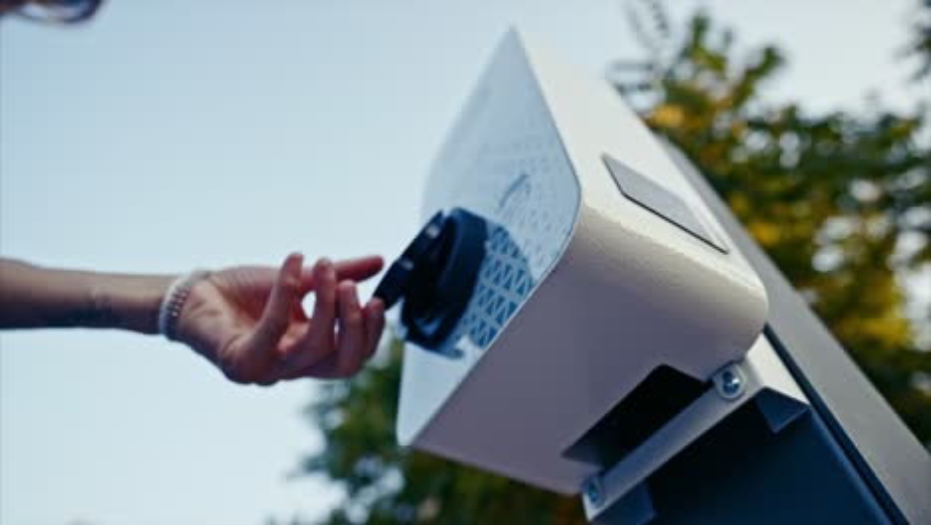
From the lens, the beaded bracelet @ (178, 301) is about 89.1 centimeters away.
